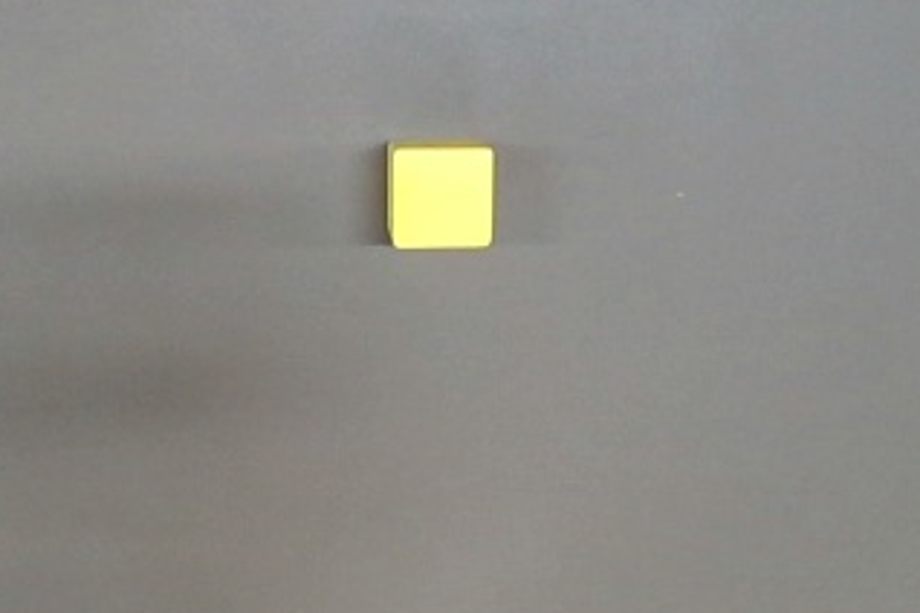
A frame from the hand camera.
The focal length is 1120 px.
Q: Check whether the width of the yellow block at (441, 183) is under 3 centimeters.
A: No
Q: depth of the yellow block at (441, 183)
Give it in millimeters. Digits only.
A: 552
